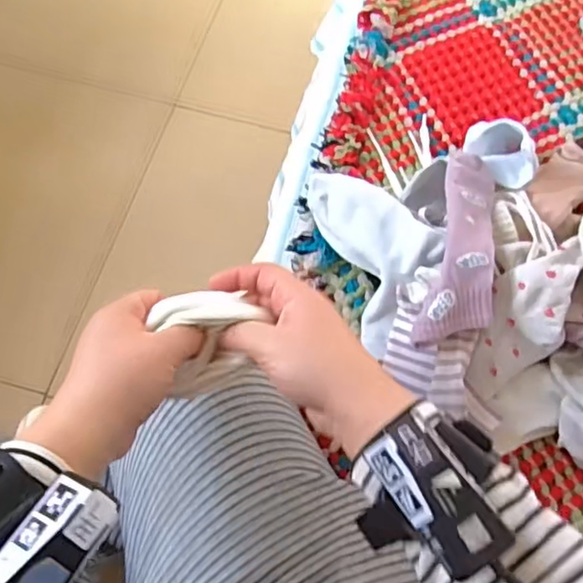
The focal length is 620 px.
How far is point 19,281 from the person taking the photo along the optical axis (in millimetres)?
1093

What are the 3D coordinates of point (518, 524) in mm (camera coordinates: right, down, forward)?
(106, 109, 294)

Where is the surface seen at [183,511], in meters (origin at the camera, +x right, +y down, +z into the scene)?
(-0.076, 0.156, 0.435)

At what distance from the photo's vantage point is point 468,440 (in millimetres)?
319

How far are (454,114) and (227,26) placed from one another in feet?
2.452

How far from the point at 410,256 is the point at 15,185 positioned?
860mm

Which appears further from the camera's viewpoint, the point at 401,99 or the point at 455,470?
the point at 401,99

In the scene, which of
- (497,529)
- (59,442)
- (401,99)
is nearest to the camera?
(497,529)

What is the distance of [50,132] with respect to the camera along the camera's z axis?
1163mm

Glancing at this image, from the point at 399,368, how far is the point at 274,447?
136mm

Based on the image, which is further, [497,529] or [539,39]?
[539,39]

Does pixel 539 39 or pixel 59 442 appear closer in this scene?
pixel 59 442

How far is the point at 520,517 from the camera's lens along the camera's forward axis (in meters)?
0.298

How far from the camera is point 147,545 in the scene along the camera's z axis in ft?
1.454

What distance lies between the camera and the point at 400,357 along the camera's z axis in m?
0.524

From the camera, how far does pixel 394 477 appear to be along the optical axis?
27.7 cm

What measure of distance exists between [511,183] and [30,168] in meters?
0.890

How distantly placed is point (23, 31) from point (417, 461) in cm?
130.4

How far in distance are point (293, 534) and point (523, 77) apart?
1.791 feet

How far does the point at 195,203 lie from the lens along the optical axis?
1048mm

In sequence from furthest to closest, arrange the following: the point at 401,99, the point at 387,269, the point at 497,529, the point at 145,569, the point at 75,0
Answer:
the point at 75,0 → the point at 401,99 → the point at 387,269 → the point at 145,569 → the point at 497,529

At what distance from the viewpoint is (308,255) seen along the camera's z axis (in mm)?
575

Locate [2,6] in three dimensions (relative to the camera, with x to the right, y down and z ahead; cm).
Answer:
(-60.5, -59.8, 126.7)
